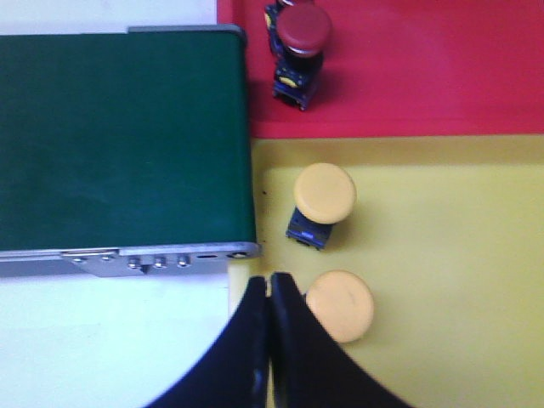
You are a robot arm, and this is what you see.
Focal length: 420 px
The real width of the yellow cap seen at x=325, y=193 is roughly 0.036 meters.
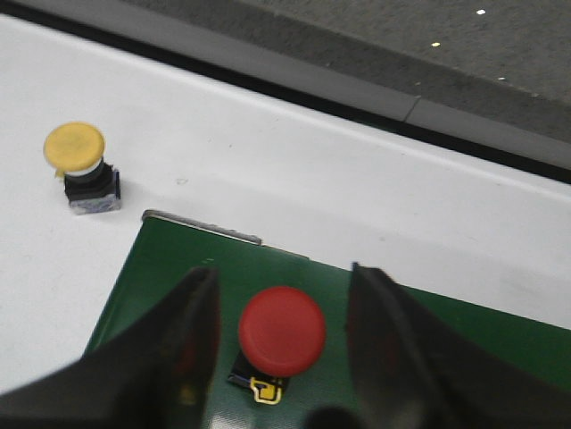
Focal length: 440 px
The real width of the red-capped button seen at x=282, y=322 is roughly 0.045 meters.
